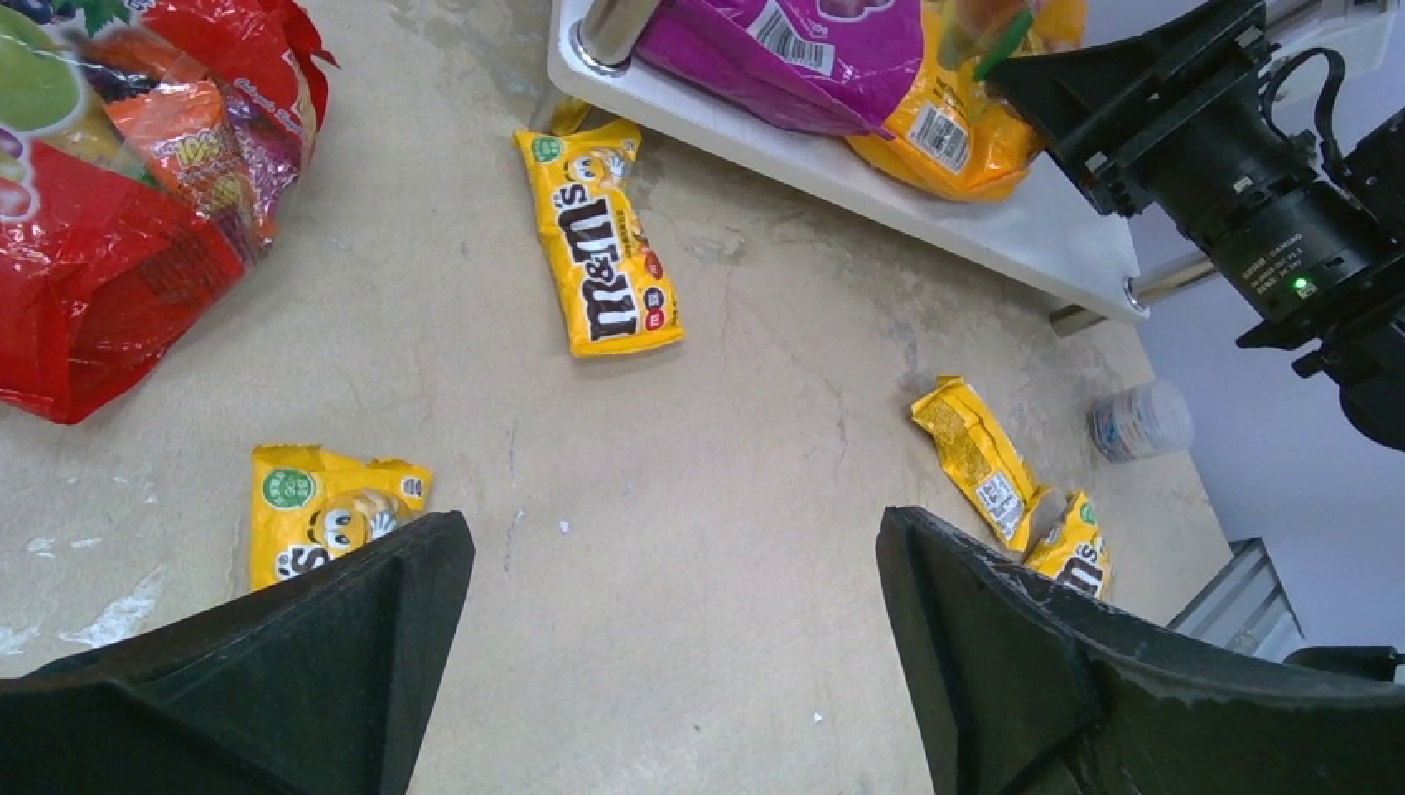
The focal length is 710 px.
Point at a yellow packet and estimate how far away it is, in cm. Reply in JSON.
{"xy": [607, 269], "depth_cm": 34.6}
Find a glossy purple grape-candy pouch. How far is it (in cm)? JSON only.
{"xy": [812, 62], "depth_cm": 33.0}
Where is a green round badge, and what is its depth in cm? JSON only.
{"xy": [290, 487], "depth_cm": 24.3}
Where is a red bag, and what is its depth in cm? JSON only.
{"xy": [163, 91], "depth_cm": 22.7}
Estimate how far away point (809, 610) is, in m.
0.38
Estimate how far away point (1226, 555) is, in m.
0.66
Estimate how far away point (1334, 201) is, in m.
0.32
